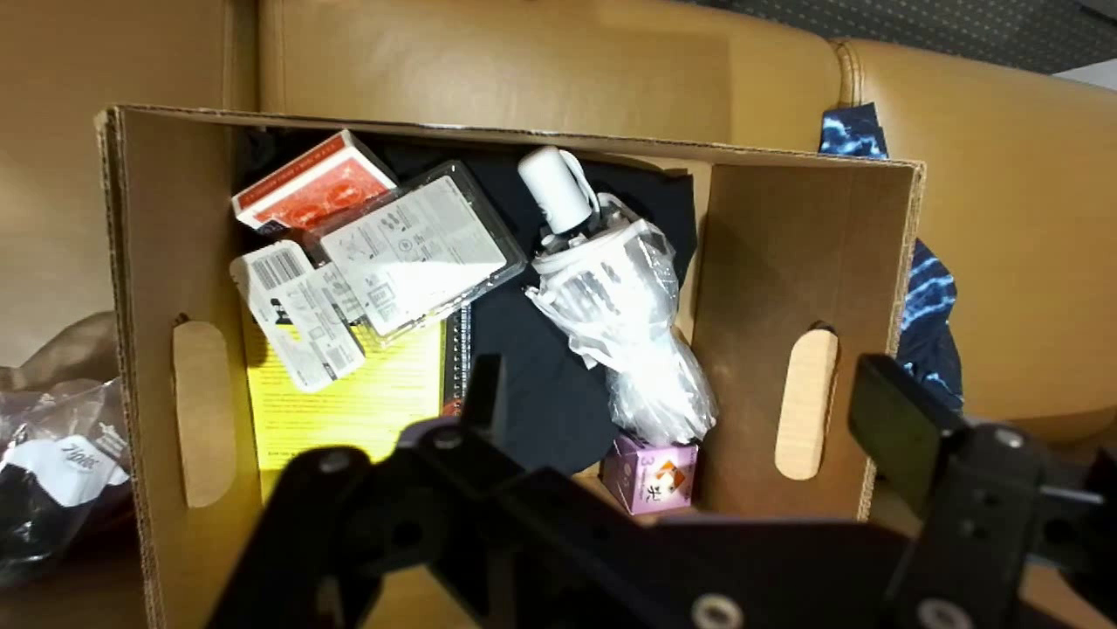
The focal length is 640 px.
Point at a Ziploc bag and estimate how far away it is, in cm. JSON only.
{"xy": [69, 480], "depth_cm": 42.4}
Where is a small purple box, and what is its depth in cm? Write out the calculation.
Location: (653, 476)
Endpoints: (601, 471), (693, 484)
Size in the image = sqrt((693 - 601)^2 + (484 - 471)^2) = 93 px
Physical size ≈ 8.1 cm
Depth = focal length * physical size / size in the image = 640 * 8.1 / 93 = 55.7 cm
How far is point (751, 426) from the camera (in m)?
0.493
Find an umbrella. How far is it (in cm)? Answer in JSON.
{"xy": [620, 323], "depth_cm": 50.2}
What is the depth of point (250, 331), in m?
0.470
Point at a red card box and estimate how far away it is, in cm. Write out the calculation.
Location: (319, 188)
Endpoints: (252, 227), (374, 155)
Size in the image = sqrt((374 - 252)^2 + (227 - 155)^2) = 142 px
Physical size ≈ 9.9 cm
Depth = focal length * physical size / size in the image = 640 * 9.9 / 142 = 44.6 cm
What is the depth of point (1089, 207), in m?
0.773
